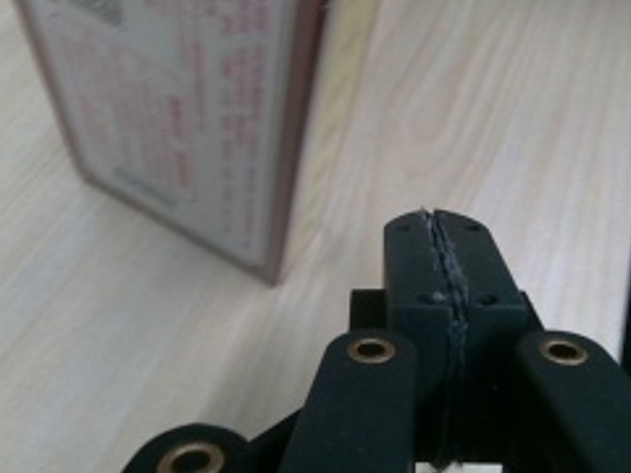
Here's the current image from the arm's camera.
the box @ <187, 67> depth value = 9.8 cm.
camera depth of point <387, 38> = 19.1 cm.
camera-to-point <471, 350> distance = 7.8 cm.
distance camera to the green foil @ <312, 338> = Not in this picture.
